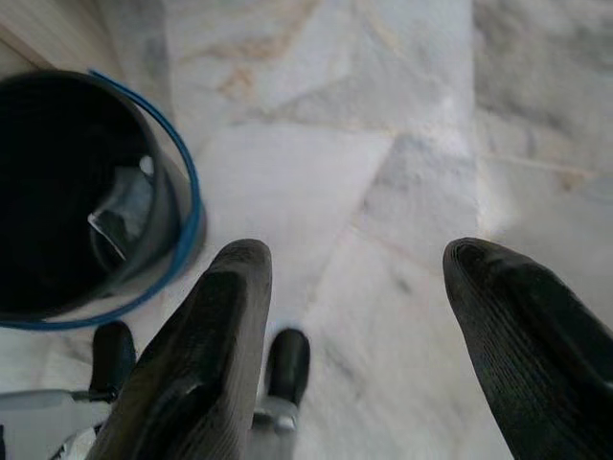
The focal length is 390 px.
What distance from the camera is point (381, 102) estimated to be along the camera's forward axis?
26.95 inches

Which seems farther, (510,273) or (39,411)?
(39,411)

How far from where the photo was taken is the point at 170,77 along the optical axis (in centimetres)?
70.7

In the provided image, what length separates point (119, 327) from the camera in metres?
0.61

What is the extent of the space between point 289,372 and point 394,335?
7.29 inches

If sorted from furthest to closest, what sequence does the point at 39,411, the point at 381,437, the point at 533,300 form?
the point at 381,437
the point at 39,411
the point at 533,300

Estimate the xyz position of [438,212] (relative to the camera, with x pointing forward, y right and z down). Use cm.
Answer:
(66.1, 23.0, -1.7)

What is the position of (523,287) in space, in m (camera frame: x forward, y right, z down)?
(0.068, 0.039, 0.012)

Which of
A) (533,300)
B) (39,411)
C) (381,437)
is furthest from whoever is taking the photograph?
(381,437)

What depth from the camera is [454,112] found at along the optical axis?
68.0cm

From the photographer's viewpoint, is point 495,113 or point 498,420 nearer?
point 498,420

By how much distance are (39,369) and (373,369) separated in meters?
0.56

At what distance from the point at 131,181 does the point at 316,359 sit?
43.1 cm

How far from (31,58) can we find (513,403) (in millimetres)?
620

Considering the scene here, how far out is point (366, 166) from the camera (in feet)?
2.21

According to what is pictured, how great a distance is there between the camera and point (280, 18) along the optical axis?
0.71 meters

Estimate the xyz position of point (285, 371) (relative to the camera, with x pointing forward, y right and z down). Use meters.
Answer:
(0.568, -0.028, 0.221)

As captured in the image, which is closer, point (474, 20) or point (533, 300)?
point (533, 300)

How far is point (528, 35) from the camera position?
0.69 meters

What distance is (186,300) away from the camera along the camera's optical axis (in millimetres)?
67

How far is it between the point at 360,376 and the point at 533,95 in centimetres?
57.4

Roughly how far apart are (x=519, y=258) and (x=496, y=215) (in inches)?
25.69

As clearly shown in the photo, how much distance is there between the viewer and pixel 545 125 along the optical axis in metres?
0.68
